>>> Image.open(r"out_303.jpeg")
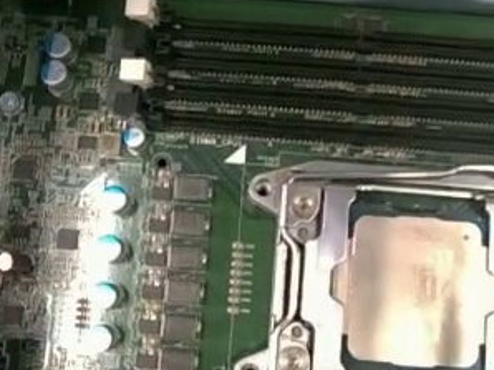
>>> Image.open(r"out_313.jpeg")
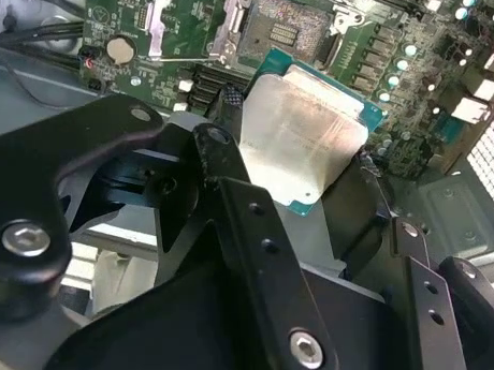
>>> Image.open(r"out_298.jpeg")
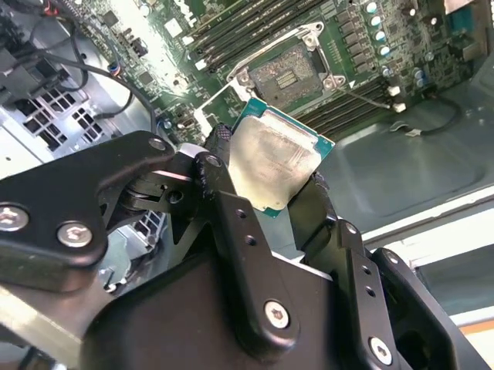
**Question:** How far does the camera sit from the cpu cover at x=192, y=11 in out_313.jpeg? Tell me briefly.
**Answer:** Close to 30.3 centimeters.

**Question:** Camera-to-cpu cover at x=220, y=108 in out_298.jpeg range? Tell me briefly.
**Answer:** Roughly 32.5 centimeters.

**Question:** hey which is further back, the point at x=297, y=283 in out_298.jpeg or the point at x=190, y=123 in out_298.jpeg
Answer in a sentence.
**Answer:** That's the point at x=190, y=123 in out_298.jpeg.

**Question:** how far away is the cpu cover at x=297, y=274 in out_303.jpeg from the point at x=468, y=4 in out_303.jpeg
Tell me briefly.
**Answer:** Roughly 10.3 centimeters in a straight line.

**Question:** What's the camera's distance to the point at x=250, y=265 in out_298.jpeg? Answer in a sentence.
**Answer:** It's roughly 7.0 centimeters from the lens.

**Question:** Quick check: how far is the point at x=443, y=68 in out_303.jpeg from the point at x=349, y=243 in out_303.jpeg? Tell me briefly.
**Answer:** Approximately 6.4 centimeters.

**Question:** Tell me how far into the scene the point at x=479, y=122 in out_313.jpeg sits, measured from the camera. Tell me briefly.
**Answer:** About 31.7 centimeters.

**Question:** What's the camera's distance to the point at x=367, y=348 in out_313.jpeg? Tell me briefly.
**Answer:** Somewhere near 7.7 centimeters.

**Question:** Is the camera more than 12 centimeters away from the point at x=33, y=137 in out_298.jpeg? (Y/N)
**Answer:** Y

